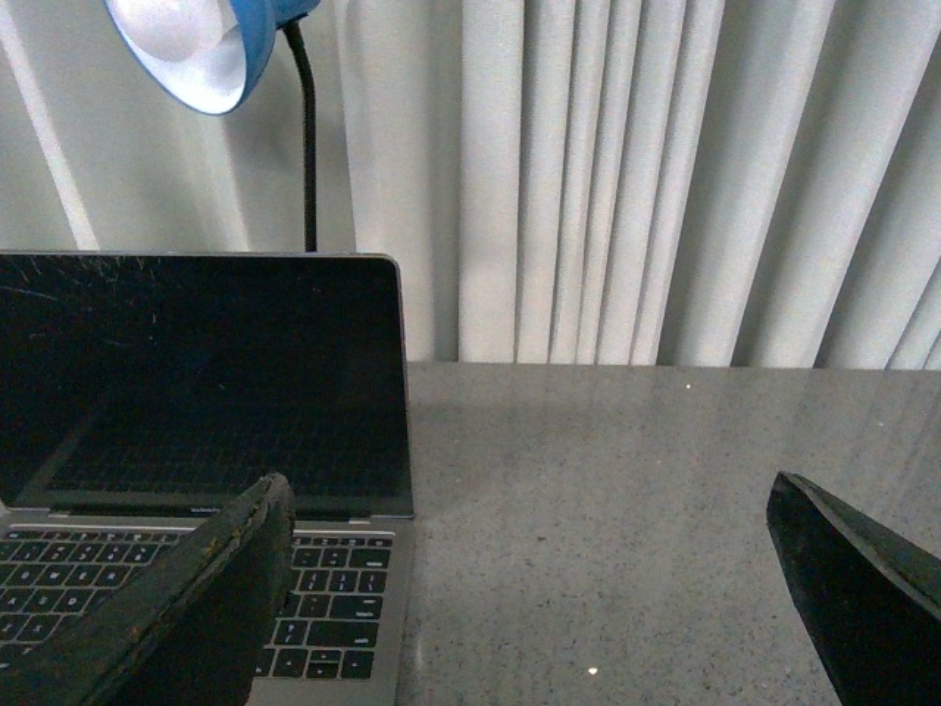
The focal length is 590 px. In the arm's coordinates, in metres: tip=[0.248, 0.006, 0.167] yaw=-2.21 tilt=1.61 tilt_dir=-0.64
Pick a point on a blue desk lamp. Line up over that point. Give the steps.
Blue desk lamp: pixel (199, 44)
Where the gripper would land: below the image
Gap right in the image: about -0.170 m
Gap up in the image: about 0.314 m
Image right, in the arm's axes = (cos(yaw), sin(yaw)) = (cos(-2.21), sin(-2.21)) = (-0.597, -0.803)
Image up, in the arm's axes = (-sin(yaw), cos(yaw)) = (0.803, -0.597)
Move = gap right * image right + gap up * image up = -0.170 * (-0.597, -0.803) + 0.314 * (0.803, -0.597) = (0.354, -0.051) m
Target = tip + move = (0.248, 0.006) + (0.354, -0.051) = (0.602, -0.045) m
Distance to move = sqrt(0.354^2 + (-0.051)^2) = 0.358 m
Lined up before moving (within 0.02 m)? 0.358 >= 0.02, so no
